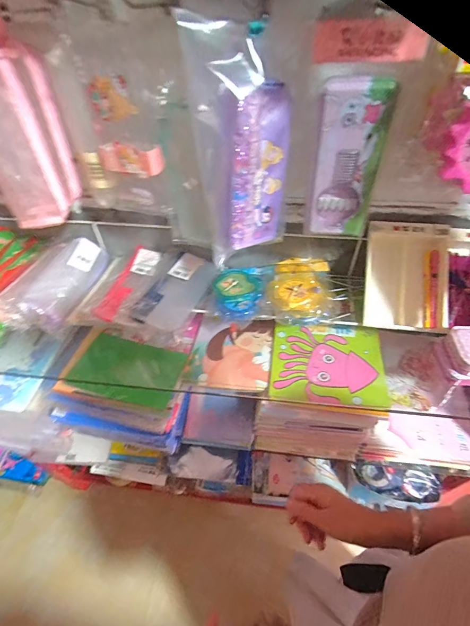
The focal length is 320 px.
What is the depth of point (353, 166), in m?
0.418
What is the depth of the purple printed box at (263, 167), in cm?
46.4
